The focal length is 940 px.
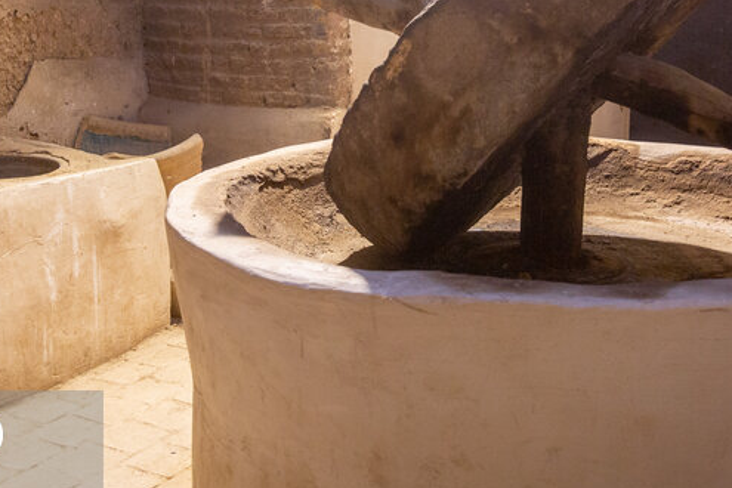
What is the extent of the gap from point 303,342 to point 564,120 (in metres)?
0.84

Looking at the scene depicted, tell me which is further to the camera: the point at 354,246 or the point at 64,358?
the point at 64,358

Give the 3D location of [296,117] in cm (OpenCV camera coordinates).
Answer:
(-40, -72, 531)

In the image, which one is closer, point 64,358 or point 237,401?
point 237,401

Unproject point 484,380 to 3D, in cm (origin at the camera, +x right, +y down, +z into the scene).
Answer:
(24, 27, 195)

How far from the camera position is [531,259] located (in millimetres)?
2438

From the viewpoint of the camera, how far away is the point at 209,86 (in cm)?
559

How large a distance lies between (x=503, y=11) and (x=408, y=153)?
1.21ft

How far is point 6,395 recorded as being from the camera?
3.90 meters

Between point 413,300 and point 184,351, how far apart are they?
2.72 m

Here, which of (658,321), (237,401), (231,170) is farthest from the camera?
(231,170)

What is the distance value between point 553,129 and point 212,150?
3609mm

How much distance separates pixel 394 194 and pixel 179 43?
12.7 ft

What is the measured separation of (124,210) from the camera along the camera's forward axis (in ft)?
14.0

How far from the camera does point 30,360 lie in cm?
397

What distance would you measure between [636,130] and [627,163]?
5365 mm

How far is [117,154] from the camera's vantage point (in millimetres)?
4754

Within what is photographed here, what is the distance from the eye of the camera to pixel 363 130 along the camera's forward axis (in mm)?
2125

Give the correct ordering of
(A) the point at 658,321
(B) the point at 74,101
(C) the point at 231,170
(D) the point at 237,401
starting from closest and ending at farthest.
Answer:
(A) the point at 658,321 → (D) the point at 237,401 → (C) the point at 231,170 → (B) the point at 74,101

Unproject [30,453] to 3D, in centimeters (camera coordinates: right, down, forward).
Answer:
(-124, 77, 350)

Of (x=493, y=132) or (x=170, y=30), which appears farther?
(x=170, y=30)

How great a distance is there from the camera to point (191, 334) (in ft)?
8.02

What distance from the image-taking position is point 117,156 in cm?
463
